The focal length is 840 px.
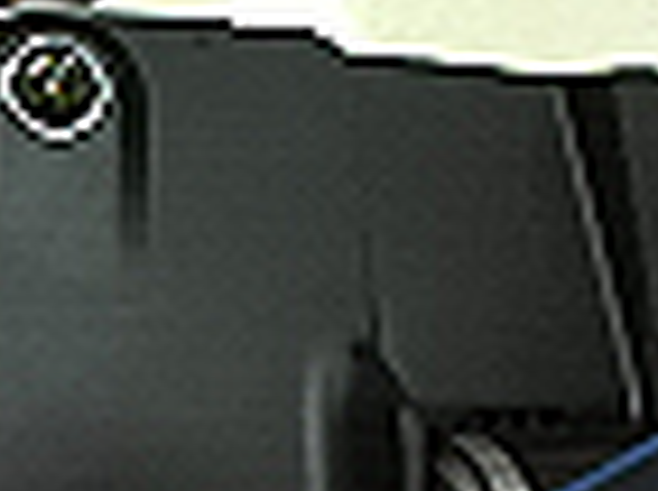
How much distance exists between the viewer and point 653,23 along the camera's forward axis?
970 mm

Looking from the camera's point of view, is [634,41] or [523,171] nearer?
[523,171]

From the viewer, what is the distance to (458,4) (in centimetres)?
88.8

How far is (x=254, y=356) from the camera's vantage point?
42.4 centimetres

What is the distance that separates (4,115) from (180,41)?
0.341 feet

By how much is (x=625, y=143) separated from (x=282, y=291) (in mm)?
265

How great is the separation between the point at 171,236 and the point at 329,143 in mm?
106

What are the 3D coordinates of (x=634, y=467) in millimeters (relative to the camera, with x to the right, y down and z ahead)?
(137, 100, 385)

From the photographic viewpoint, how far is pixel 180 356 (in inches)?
16.34

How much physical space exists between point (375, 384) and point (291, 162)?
129 mm

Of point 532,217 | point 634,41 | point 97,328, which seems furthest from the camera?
point 634,41

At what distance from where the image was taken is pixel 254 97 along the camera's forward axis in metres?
0.466

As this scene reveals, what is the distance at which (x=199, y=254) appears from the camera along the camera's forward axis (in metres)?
0.433

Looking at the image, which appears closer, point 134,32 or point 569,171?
point 134,32

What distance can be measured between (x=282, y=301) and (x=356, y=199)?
76 millimetres

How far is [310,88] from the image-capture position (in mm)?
479

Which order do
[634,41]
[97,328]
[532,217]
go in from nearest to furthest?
1. [97,328]
2. [532,217]
3. [634,41]

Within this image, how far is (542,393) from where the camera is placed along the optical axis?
52.1cm

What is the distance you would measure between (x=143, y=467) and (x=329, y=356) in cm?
10.7

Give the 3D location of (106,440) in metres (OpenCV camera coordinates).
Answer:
(-0.106, 0.093, 0.394)

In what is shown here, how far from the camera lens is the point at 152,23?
0.460m

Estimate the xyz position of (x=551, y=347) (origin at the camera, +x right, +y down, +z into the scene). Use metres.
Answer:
(0.138, 0.064, 0.531)

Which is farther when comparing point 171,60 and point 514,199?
point 514,199
